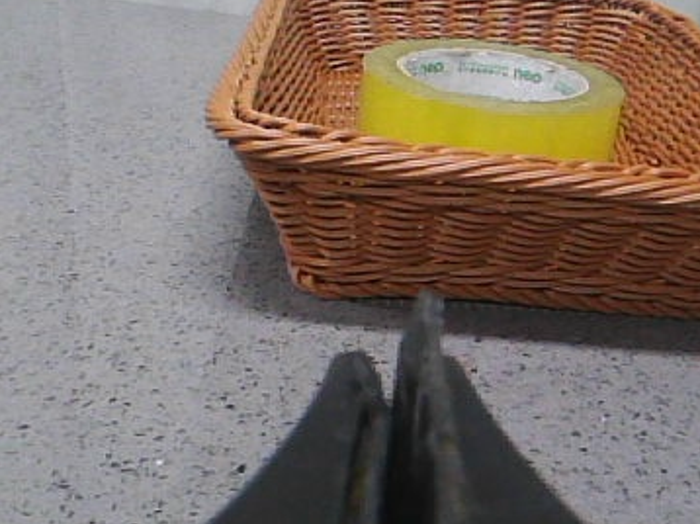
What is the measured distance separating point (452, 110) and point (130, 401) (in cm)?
15.8

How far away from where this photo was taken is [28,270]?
1.127ft

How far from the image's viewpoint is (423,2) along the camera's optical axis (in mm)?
585

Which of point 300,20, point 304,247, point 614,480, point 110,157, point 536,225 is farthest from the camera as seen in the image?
point 300,20

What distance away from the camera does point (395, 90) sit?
14.44 inches

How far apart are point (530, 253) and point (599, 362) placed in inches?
1.68

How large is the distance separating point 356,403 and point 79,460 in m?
0.167

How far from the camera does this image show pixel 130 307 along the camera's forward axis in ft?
1.067

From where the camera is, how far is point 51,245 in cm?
36.2

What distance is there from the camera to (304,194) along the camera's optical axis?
30.7 centimetres

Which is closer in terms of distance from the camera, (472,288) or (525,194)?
(525,194)

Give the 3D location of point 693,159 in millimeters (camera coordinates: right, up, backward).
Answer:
(162, 48, -443)

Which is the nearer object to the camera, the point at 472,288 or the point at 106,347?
the point at 106,347

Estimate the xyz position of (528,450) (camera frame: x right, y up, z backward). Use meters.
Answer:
(0.050, -0.053, -0.272)

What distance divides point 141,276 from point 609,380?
16.5 centimetres

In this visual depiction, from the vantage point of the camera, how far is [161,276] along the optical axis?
346 millimetres

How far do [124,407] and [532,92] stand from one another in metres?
0.246

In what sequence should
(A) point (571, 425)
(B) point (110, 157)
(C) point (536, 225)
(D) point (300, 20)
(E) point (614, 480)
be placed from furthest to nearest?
(D) point (300, 20), (B) point (110, 157), (C) point (536, 225), (A) point (571, 425), (E) point (614, 480)

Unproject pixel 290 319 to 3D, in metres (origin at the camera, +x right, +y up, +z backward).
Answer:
(-0.020, -0.019, -0.327)

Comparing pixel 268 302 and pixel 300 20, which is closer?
pixel 268 302

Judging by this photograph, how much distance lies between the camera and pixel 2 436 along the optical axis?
0.261 m

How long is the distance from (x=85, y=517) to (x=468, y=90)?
0.907 feet

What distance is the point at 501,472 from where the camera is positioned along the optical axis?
88mm
